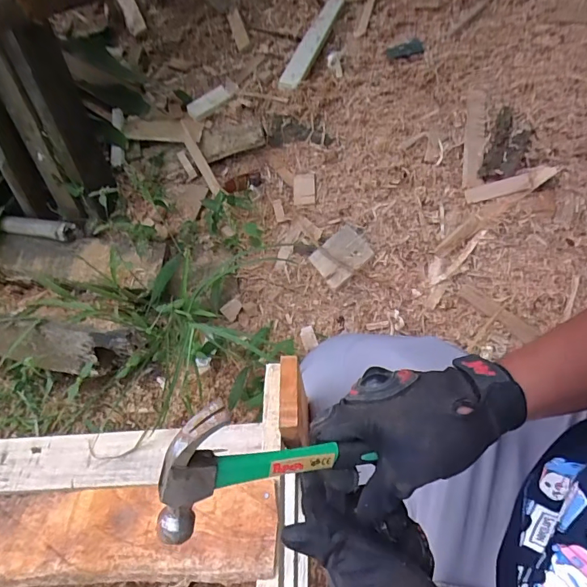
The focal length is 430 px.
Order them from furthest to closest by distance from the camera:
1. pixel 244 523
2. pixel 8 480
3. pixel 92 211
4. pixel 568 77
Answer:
pixel 92 211
pixel 568 77
pixel 8 480
pixel 244 523

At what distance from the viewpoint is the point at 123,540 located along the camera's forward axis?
0.435m

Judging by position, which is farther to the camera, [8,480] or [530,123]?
[530,123]

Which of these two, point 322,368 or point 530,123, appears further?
point 530,123

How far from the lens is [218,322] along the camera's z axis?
2.993 feet

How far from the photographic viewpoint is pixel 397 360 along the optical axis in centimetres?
56.0

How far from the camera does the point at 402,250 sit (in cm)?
84.9

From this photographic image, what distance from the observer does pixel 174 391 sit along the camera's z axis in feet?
2.942

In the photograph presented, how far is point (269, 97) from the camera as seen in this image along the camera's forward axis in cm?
100.6

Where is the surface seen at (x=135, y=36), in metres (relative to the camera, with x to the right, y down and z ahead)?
(-0.419, -0.685, 1.181)

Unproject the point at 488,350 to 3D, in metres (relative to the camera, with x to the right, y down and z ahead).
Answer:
(0.352, 0.104, 0.773)

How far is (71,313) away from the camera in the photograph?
33.81 inches

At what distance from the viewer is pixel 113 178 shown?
3.354 ft

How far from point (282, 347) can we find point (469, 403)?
1.844 ft

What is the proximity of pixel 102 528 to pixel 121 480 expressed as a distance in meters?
0.251

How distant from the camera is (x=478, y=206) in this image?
2.618 feet

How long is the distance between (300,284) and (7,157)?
62.7cm

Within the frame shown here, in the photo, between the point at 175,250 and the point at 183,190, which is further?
the point at 183,190

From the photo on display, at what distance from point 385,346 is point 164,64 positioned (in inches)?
38.28

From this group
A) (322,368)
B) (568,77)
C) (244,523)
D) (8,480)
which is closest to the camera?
(244,523)

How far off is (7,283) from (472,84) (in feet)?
3.406

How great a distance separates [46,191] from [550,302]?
101.5cm

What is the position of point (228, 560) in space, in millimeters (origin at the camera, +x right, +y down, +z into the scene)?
(-62, 254, 412)
